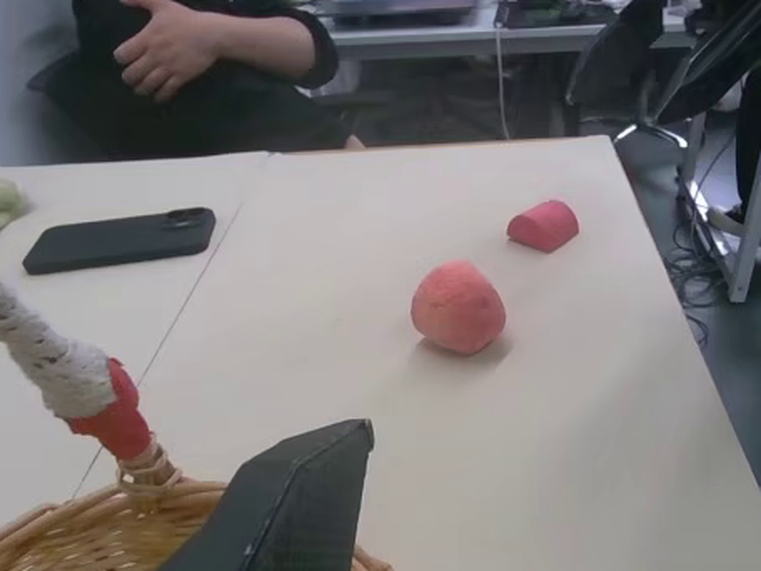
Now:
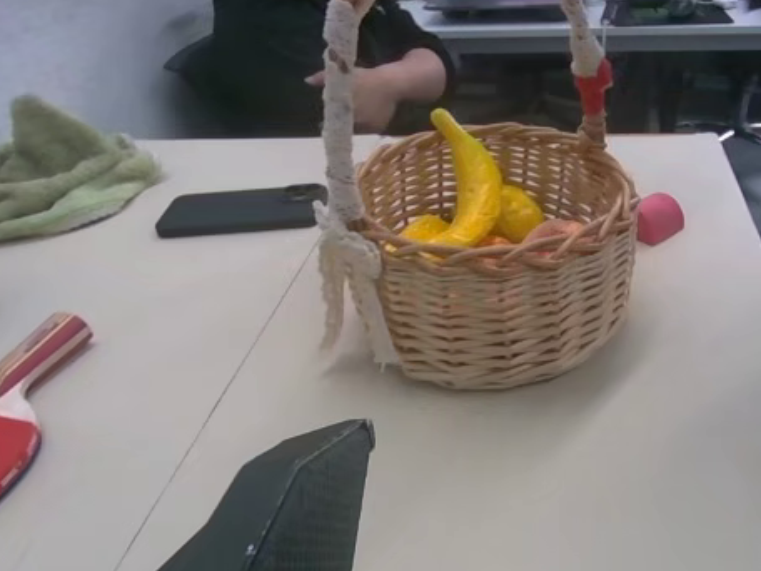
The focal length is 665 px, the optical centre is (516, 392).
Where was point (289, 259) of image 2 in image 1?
[176, 287]
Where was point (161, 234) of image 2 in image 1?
[30, 271]
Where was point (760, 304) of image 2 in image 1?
[653, 305]
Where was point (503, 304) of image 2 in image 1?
moved
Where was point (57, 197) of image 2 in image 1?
out of view
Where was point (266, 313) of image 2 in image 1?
[149, 349]
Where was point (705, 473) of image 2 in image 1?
[604, 480]
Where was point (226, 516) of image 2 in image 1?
on the gripper
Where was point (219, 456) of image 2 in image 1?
hidden
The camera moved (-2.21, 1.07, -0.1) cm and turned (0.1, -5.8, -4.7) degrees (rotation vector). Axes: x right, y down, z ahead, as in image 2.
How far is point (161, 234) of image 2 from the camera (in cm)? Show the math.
Match in image 1: (30, 271)
Lens distortion: small
Without the rotation = (30, 271) rotated by (-0.1, 5.8, 4.7) degrees = (137, 246)
Parallax in x = 137 - 161 = -24 px
Pixels from centre = 137 - 516 = -379 px
Depth = (focal length * move right - pixels from centre * move ahead) / parallax = (665 * (-2.21) - (-379) * (-0.1)) / (-24) = (-1469.65 - 37.9) / (-24) = -1507.55 / (-24) = 62.8 cm
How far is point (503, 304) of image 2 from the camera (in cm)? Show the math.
Match in image 1: it moved, so can't triangulate
Estimated depth ≈ 36.8 cm
